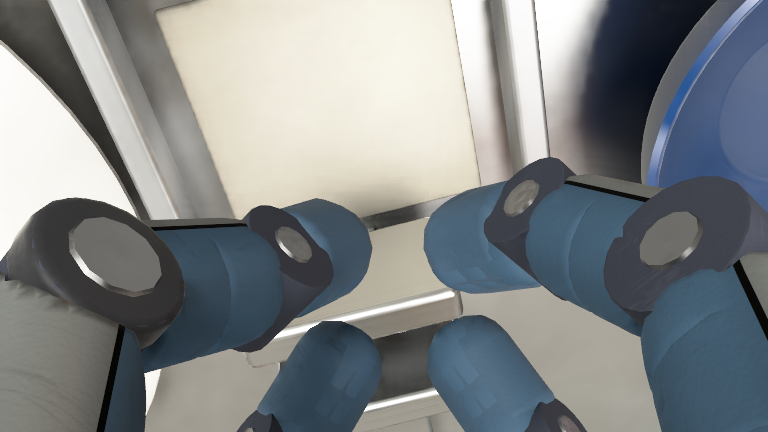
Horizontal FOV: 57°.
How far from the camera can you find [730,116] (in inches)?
10.01

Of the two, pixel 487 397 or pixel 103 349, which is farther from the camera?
pixel 487 397

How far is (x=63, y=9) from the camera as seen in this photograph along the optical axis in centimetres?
19.6

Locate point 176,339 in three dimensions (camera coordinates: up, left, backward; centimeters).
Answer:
(-1.4, 2.4, -8.2)

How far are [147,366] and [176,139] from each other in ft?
0.56

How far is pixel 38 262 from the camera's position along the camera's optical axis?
0.07 m

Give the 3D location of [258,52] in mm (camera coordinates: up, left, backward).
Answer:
(52, 40, -226)

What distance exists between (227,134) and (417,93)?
0.07 m

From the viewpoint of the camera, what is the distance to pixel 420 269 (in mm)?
228

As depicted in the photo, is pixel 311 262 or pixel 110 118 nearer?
pixel 311 262

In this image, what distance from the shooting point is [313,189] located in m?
0.25

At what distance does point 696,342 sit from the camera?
2.50 inches

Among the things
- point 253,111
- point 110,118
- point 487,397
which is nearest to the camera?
point 487,397

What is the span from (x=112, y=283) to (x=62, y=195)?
0.574ft

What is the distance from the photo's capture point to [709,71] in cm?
23.8

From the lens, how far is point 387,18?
0.23 metres

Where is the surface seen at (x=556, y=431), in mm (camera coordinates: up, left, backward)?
(-38, -31, -127)

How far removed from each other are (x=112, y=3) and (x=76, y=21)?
2.1 cm

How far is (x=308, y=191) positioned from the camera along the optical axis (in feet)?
0.83

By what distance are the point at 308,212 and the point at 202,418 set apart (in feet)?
0.73

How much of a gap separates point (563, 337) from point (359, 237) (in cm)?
21.0

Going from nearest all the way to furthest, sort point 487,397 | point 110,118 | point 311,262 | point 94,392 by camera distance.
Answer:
point 94,392 → point 311,262 → point 487,397 → point 110,118

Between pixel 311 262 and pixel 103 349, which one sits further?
pixel 311 262
